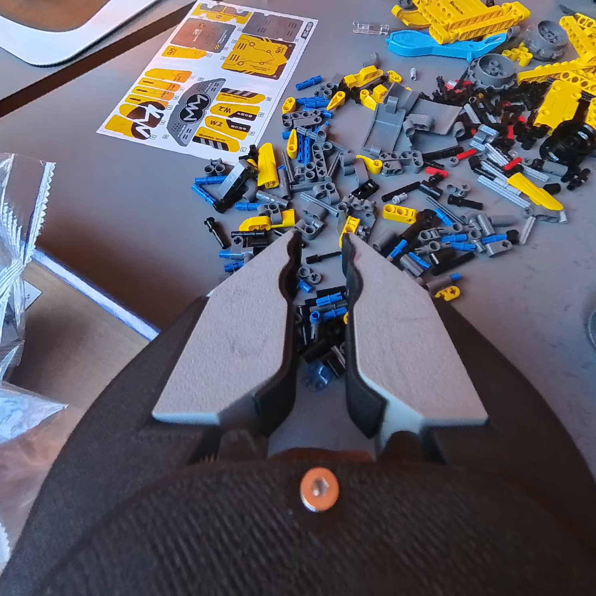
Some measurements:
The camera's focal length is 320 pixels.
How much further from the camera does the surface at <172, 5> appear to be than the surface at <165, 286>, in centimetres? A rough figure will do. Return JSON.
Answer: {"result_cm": 9}
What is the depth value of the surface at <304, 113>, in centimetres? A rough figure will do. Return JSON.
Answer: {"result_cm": 24}
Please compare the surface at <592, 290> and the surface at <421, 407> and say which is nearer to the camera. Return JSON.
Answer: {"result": "surface at <421, 407>"}
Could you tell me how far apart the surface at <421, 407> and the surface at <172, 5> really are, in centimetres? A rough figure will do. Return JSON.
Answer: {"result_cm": 43}
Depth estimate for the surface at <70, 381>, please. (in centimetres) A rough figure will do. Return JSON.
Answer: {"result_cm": 20}
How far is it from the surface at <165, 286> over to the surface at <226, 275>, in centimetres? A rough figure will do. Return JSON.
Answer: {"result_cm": 4}
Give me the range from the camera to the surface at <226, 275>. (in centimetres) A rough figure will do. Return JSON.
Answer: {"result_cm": 21}
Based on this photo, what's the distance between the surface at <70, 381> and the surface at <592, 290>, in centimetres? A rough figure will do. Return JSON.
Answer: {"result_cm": 32}
